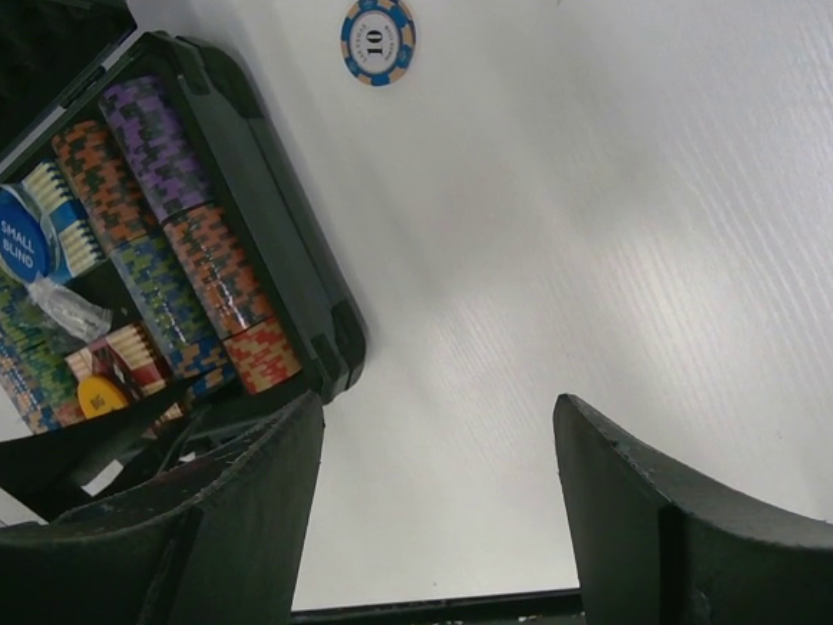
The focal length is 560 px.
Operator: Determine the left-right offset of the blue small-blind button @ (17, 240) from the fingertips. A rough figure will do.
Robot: Roughly 0.26 meters left.
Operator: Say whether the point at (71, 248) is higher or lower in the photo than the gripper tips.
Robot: In the photo, the point at (71, 248) appears higher than the gripper tips.
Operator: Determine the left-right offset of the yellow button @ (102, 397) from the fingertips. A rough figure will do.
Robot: Roughly 0.22 meters left.
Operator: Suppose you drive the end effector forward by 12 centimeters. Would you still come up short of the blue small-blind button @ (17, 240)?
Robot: yes
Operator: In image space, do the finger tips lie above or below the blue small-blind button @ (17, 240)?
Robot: In the image, the finger tips are below the blue small-blind button @ (17, 240).
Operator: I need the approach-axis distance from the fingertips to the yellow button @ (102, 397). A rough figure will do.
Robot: Around 0.12 meters forward.
